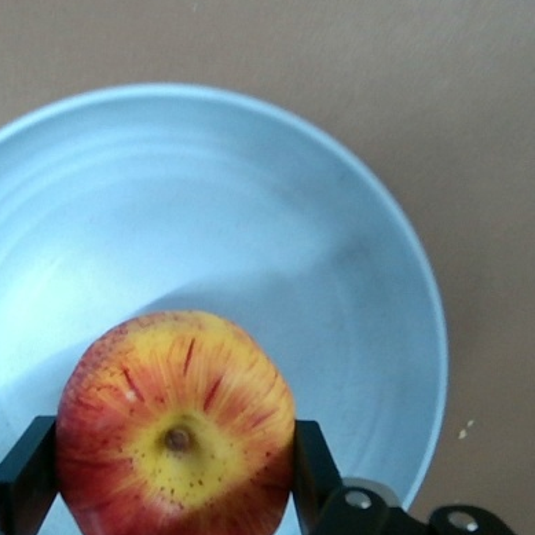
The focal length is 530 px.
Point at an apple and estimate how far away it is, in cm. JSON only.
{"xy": [175, 418], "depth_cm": 13.2}
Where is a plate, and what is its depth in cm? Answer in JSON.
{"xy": [120, 202], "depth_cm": 19.3}
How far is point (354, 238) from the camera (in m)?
0.196
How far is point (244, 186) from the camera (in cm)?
19.5
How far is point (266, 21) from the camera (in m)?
0.200
